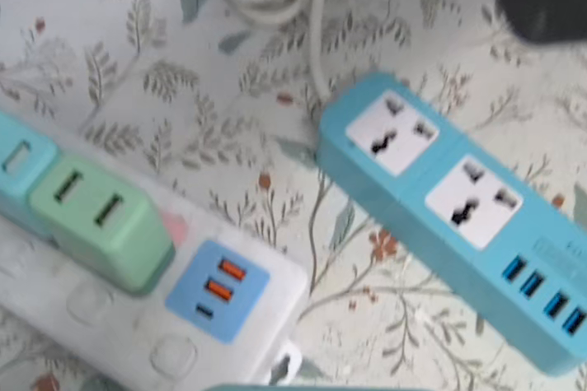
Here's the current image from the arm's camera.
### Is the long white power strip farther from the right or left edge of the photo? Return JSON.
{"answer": "right"}

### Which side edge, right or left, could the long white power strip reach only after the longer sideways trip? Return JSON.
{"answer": "right"}

